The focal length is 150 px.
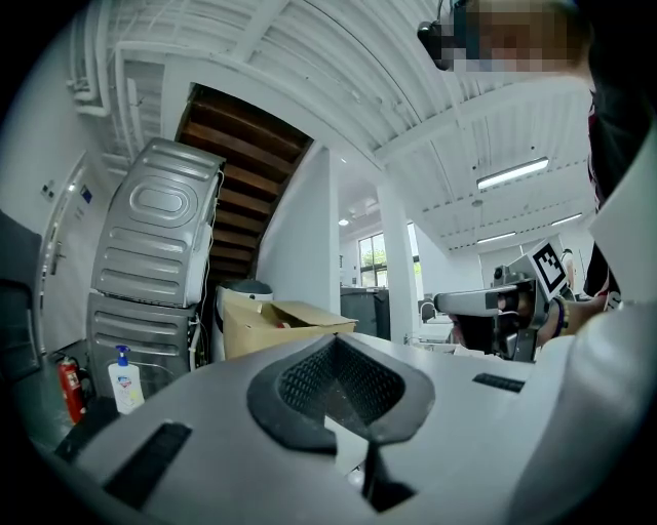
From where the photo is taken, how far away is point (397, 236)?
1.63 metres

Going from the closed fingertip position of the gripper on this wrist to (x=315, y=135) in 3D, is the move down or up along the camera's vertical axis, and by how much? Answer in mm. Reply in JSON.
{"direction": "up", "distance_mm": 1224}

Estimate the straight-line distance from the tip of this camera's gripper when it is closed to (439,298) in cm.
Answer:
14.3

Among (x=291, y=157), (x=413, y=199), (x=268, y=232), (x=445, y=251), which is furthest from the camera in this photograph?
(x=445, y=251)

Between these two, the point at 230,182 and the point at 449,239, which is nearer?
the point at 230,182

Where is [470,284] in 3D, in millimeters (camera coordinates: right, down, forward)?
(5368, 923, 4644)

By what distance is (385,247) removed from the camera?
1.73m

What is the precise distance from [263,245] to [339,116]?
198.2 cm

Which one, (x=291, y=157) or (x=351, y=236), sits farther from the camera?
(x=351, y=236)

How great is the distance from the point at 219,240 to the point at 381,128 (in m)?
2.33

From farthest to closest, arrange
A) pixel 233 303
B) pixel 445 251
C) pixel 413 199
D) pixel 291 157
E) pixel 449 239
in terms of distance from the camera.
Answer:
pixel 445 251
pixel 449 239
pixel 413 199
pixel 291 157
pixel 233 303

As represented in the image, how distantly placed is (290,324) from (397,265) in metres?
1.23

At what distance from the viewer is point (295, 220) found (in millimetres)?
1618

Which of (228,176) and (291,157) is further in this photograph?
(291,157)

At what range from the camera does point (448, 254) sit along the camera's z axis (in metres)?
5.29

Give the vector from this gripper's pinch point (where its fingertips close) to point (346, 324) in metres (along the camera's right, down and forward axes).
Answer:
(0.078, 0.265, 0.621)

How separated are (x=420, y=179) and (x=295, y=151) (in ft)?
6.15

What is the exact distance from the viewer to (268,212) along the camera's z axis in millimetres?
1789

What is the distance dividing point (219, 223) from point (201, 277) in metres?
1.24

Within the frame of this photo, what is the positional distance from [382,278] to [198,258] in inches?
188.50

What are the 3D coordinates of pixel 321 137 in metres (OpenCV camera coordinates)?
(-0.069, -1.167, 1.248)

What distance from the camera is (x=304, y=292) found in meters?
1.26

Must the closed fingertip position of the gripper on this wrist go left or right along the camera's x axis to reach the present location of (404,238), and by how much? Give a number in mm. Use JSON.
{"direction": "right", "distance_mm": 824}

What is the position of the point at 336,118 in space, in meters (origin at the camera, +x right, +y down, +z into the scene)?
(0.069, -1.382, 1.192)

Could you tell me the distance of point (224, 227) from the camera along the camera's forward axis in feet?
5.73

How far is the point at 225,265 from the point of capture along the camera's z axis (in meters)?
2.05

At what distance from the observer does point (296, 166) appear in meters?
1.54
